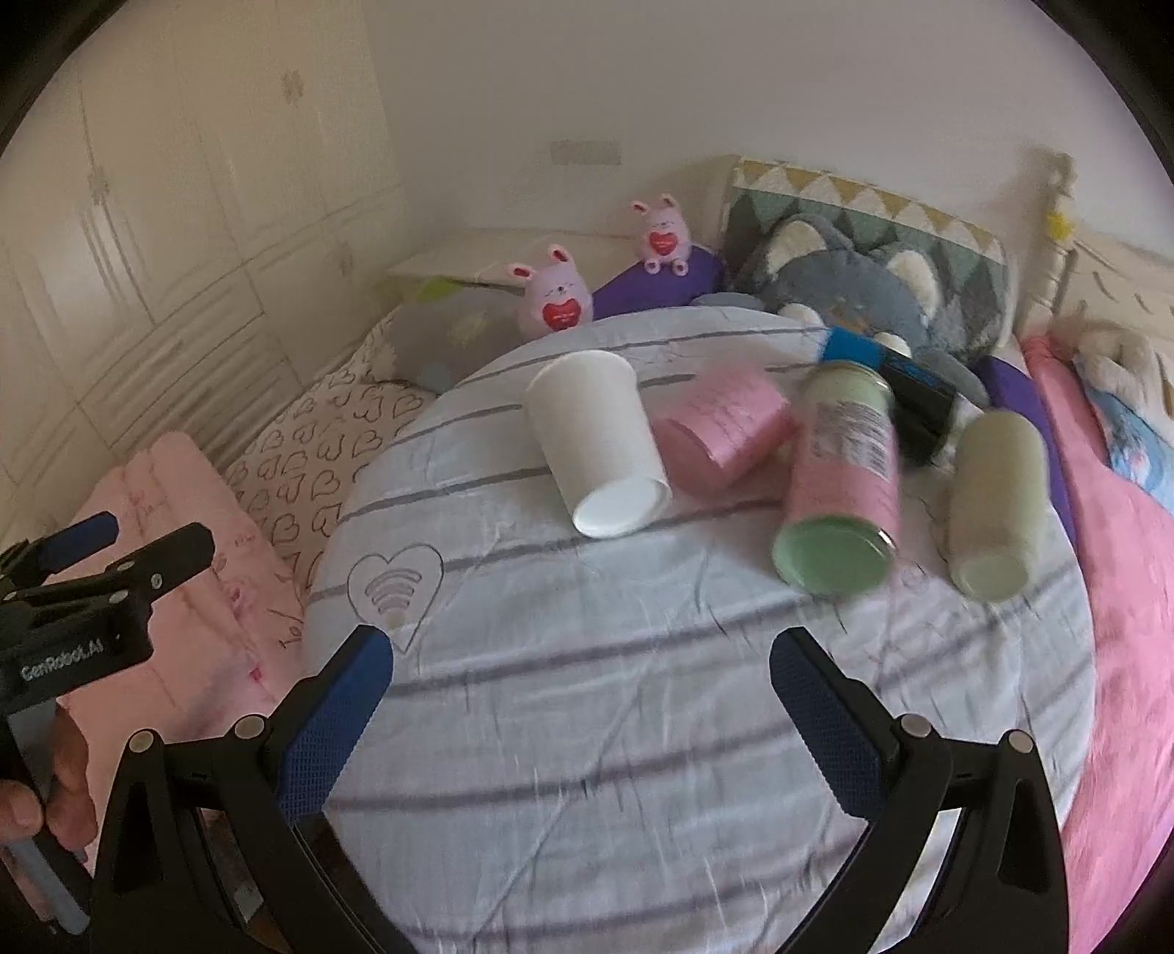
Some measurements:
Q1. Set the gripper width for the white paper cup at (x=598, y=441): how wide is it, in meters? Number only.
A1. 0.058

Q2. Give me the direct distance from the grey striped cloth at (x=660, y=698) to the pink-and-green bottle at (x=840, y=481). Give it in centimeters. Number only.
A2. 12.9

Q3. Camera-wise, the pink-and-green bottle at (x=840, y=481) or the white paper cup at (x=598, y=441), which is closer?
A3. pink-and-green bottle

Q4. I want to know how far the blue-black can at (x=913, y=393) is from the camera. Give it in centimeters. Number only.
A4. 23.3

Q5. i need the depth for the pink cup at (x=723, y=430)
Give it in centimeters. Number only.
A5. 23.6

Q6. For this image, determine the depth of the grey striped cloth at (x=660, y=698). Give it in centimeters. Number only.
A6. 19.2

